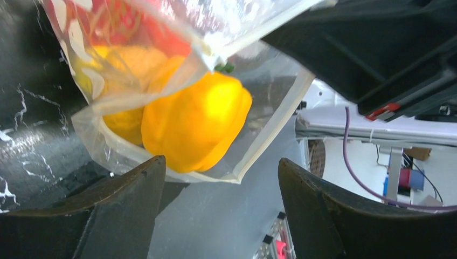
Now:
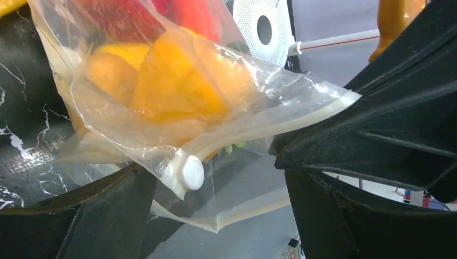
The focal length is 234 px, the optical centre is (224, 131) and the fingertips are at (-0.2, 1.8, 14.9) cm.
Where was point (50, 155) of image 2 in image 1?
[30, 136]
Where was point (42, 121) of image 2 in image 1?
[18, 102]
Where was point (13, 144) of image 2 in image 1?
out of view
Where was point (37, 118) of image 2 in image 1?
[12, 98]
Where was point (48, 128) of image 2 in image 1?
[25, 109]
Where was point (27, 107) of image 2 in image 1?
[1, 87]
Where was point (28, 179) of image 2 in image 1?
[10, 160]
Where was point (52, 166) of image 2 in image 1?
[33, 147]
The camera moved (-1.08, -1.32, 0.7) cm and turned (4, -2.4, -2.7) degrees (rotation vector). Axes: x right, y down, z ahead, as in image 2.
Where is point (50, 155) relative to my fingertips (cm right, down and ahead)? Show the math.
Same point in image 1: (30, 136)
Lens distortion: small
Without the rotation = (30, 136) rotated by (-4, 2.4, 2.7) degrees = (45, 143)
Disparity in y = 143 - 155 = -12 px
Pixels from centre = 143 - 131 = 12 px
Depth = (focal length * move down - pixels from centre * move ahead) / disparity = (234 * (-1.32) - 12 * 0.7) / (-12) = (-308.88 - 8.4) / (-12) = -317.28 / (-12) = 26.4 cm
Right of the camera: about -20.0 cm
Down from the camera: about 2.7 cm
Offset = (right, down, depth) - fingertips = (-20.0, 2.7, 26.4) - (-0.2, 1.8, 14.9) = (-19.8, 0.9, 11.5) cm
Between the fingers? no
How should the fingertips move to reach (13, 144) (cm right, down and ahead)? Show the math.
Same point in image 1: out of view, so can't triangulate
Depth: about 23.8 cm
Right of the camera: about -21.9 cm
Down from the camera: about 1.3 cm
Offset = (right, down, depth) - fingertips = (-21.9, 1.3, 23.8) - (-0.2, 1.8, 14.9) = (-21.7, -0.5, 8.9) cm
Between the fingers? no
